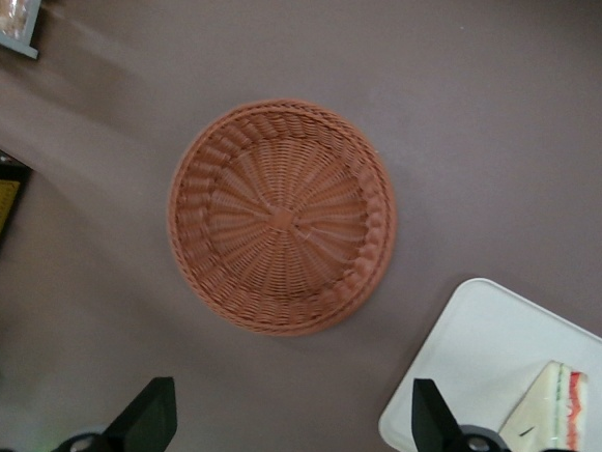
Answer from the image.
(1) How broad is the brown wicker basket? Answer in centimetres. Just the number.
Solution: 28.8
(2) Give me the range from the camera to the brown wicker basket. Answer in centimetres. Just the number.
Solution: 53.6
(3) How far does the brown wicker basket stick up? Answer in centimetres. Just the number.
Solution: 6.0
